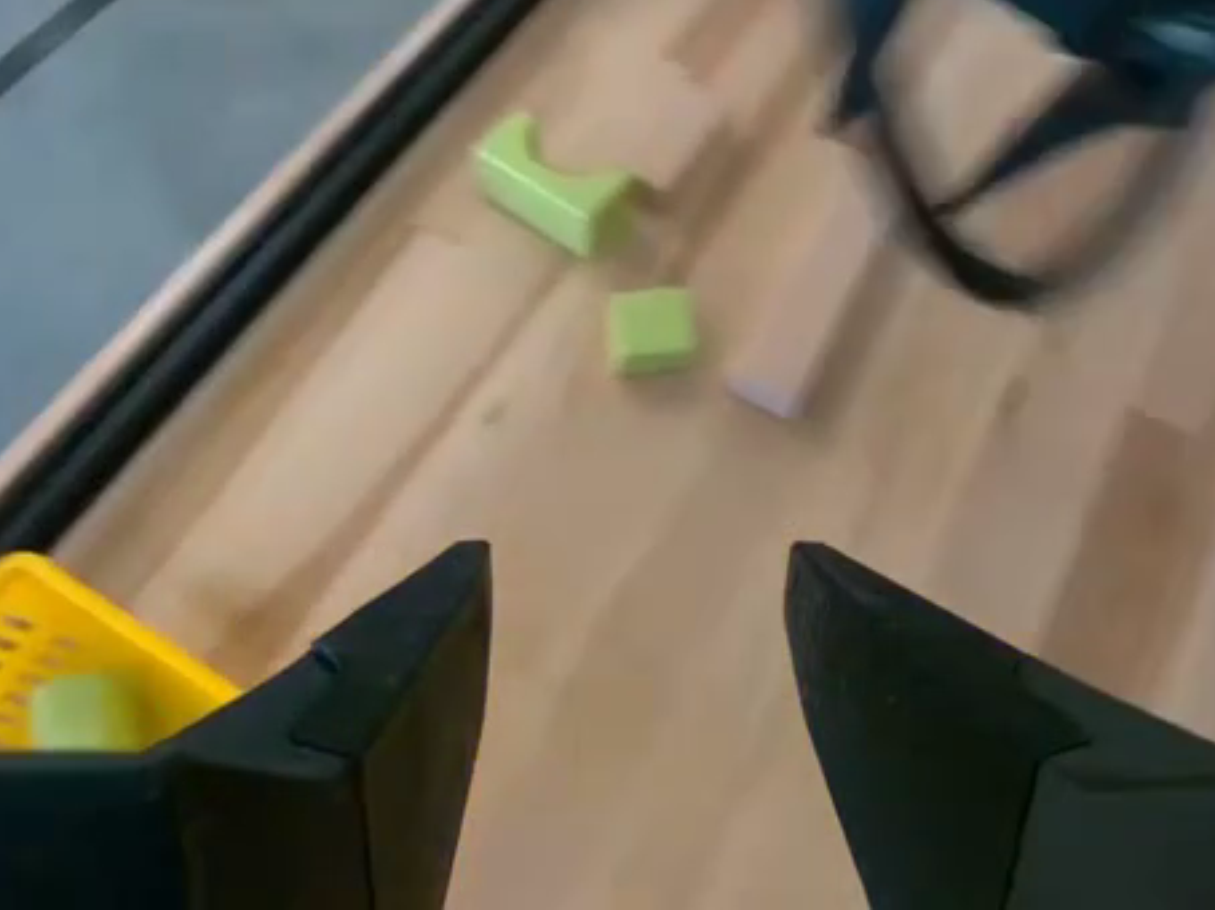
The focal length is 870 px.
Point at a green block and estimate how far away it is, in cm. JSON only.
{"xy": [571, 204], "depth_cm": 35.2}
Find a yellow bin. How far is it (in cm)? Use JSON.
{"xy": [36, 627], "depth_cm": 27.0}
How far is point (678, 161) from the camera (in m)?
0.396
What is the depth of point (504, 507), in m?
0.328
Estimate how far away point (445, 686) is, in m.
0.078
